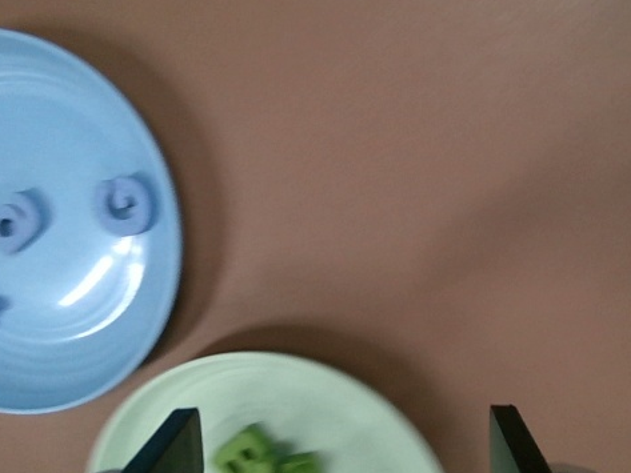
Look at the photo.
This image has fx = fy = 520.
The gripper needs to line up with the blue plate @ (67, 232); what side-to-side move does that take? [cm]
15.7 cm left
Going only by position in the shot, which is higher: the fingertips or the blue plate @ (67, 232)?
the blue plate @ (67, 232)
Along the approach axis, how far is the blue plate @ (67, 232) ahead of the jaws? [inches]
about 4.7 in
